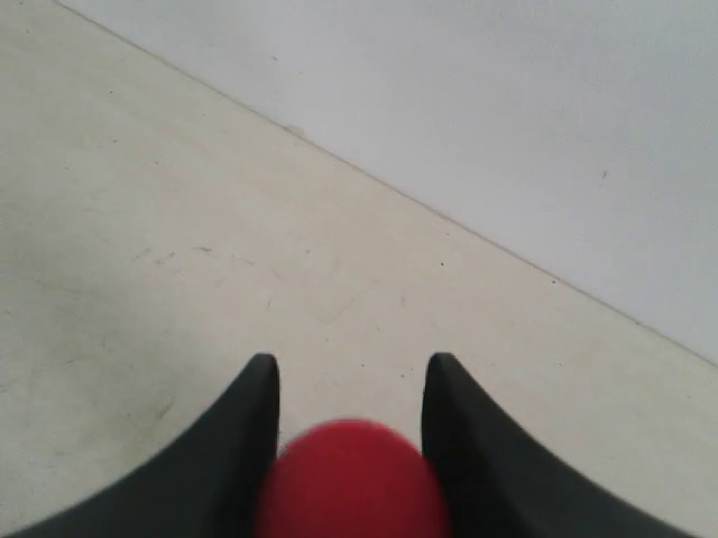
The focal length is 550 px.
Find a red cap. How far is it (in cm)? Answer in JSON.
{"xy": [350, 481], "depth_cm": 9.1}
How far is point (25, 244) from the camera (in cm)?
37.7
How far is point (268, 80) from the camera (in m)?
0.406
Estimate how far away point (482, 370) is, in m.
0.337
